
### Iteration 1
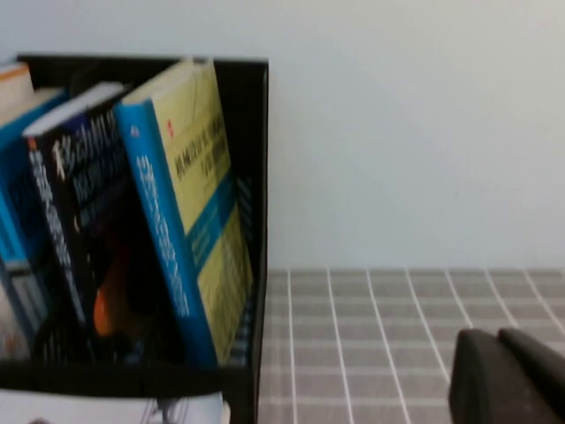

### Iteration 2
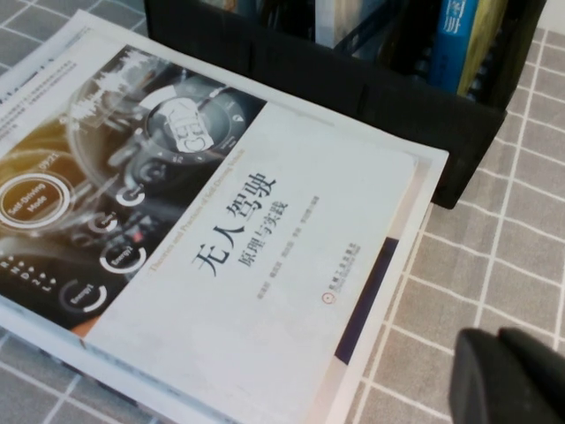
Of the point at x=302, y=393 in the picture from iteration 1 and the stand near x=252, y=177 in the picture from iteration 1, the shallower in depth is the point at x=302, y=393 in the picture from iteration 1.
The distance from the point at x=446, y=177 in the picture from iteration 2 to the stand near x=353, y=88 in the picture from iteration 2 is 8.7 cm.
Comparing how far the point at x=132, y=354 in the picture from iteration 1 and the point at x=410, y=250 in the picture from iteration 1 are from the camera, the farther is the point at x=410, y=250 in the picture from iteration 1.
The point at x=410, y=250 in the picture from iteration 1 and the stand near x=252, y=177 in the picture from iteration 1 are 21.8 cm apart.
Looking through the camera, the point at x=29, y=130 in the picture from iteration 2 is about 31.6 cm away.
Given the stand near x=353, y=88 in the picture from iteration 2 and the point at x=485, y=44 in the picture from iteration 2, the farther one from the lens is the point at x=485, y=44 in the picture from iteration 2.
